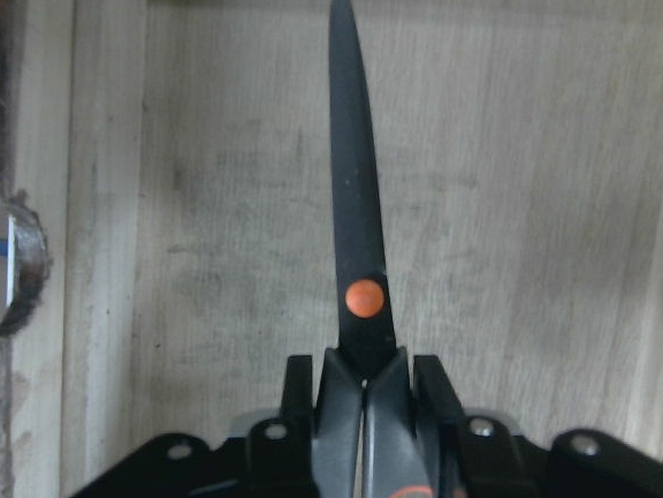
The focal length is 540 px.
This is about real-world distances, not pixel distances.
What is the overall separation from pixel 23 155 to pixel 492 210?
0.532ft

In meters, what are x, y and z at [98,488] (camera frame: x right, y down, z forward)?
(-0.041, 0.042, 0.093)

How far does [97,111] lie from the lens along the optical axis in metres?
0.184

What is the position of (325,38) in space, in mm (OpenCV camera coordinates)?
(-2, -81, 208)

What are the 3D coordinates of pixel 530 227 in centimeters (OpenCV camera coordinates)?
(7.7, -0.8, 21.1)

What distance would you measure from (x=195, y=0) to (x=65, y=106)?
0.070 meters

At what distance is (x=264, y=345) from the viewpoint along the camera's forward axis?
0.222 meters

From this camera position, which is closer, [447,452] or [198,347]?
[447,452]

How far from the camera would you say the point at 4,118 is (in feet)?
0.494

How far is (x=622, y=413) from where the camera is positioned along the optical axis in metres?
0.218

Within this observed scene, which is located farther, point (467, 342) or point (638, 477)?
point (467, 342)

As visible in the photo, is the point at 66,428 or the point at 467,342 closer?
the point at 66,428

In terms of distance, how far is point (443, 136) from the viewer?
0.209 m

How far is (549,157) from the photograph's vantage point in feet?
0.681

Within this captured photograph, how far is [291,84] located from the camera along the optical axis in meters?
0.210

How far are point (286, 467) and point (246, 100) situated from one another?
154 mm

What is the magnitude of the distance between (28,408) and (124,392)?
0.178 feet

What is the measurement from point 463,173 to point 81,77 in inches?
5.53

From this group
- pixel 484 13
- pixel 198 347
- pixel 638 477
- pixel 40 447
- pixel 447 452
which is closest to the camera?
pixel 638 477

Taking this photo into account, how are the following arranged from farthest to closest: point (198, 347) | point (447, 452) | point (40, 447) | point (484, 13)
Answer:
point (198, 347), point (484, 13), point (40, 447), point (447, 452)

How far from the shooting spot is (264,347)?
0.729ft

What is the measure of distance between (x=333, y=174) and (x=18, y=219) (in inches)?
3.85

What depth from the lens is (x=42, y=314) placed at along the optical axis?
0.569ft
